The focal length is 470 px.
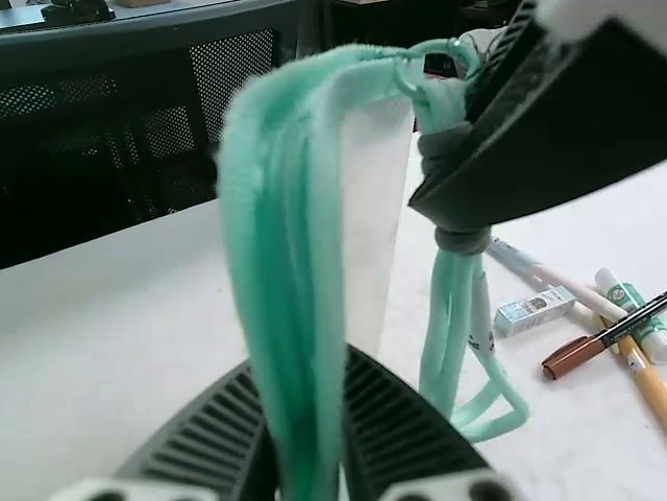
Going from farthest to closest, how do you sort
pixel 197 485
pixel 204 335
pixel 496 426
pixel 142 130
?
pixel 142 130 → pixel 204 335 → pixel 496 426 → pixel 197 485

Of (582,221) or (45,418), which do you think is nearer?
(45,418)

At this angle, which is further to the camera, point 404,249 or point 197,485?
point 404,249

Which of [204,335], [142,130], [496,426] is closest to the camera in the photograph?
[496,426]

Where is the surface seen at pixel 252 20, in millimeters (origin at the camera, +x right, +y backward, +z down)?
(-72, -411, -199)

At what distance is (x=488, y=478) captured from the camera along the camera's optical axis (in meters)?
0.080

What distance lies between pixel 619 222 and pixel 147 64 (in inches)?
17.47

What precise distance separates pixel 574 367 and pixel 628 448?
0.176 feet

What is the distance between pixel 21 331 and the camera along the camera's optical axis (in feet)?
1.199

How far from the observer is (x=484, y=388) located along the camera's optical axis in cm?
29.3

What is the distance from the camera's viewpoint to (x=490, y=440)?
0.277 m

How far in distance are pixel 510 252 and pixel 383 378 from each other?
32.0cm

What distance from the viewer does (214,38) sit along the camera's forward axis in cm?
40.2

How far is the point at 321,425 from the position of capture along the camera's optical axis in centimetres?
10.0

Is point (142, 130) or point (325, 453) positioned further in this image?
point (142, 130)

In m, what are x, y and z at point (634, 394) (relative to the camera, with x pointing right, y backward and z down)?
(0.185, -0.292, 0.089)

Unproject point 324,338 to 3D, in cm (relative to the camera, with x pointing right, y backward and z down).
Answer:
(-0.2, -9.6, 1.8)

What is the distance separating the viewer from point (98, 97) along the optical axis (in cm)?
41.7

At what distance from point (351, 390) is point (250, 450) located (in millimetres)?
27

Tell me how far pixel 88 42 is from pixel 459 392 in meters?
0.349

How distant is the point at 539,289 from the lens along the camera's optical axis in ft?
1.231

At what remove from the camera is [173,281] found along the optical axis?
0.407 m

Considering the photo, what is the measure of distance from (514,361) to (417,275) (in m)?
0.109
